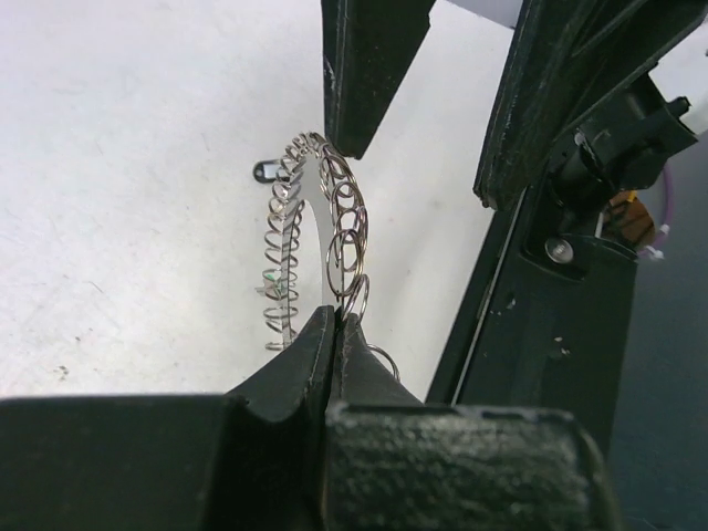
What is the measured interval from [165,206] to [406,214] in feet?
0.758

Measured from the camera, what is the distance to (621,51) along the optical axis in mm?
104

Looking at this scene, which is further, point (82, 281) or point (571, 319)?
point (571, 319)

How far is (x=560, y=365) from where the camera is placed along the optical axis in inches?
15.47

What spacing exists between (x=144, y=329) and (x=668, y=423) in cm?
46.4

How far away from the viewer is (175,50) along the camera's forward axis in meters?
0.486

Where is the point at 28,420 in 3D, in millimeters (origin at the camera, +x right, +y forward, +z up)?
(-24, 32, -11)

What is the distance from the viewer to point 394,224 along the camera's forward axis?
431mm

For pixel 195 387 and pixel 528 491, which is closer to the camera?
pixel 528 491

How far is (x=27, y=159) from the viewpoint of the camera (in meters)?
0.402

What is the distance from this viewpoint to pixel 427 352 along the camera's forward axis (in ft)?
1.249

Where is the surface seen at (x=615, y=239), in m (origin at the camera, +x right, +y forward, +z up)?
(0.286, 0.467, 0.033)

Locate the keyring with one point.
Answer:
(333,238)

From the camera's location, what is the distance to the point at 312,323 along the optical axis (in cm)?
12.6

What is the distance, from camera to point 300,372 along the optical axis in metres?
0.090

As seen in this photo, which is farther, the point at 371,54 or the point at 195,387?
the point at 195,387

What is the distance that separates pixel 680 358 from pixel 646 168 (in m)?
0.191

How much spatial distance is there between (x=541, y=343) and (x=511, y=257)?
90 mm
